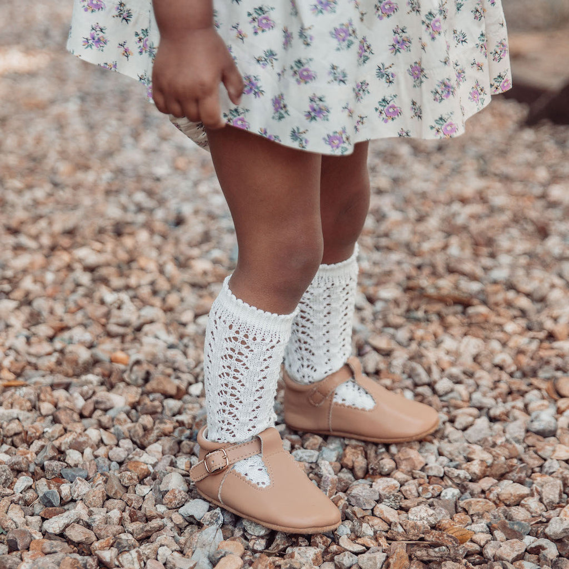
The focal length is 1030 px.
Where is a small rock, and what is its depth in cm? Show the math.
Location: (60, 522)
Opposite edges: (42, 530), (78, 513)
Size in the image = √((78 - 42)² + (530 - 513)²) = 40 px
Actual size ≈ 3.1 cm
Depth = focal length · actual size / size in the image = 1030 · 3.1 / 40 = 79.8 cm
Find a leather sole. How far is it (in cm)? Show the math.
Location: (368, 438)
Opposite edges: (287, 425), (434, 431)
Size in the image = √((434 - 287)² + (431 - 425)²) = 147 px
Actual size ≈ 13.2 cm
Depth = focal length · actual size / size in the image = 1030 · 13.2 / 147 = 92.5 cm
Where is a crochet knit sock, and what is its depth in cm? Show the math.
Location: (243, 374)
Opposite edges: (228, 276), (243, 474)
Size in the image = √((243 - 228)² + (474 - 276)²) = 199 px
Actual size ≈ 15.3 cm
Depth = focal length · actual size / size in the image = 1030 · 15.3 / 199 = 79.2 cm
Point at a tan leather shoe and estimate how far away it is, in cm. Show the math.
Location: (352, 419)
Opposite edges: (285, 398), (437, 423)
Size in the image = √((437 - 285)² + (423 - 398)²) = 154 px
Actual size ≈ 13.9 cm
Depth = focal length · actual size / size in the image = 1030 · 13.9 / 154 = 93.0 cm
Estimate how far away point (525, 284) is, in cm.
120.6
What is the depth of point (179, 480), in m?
0.86
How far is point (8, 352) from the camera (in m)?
1.03
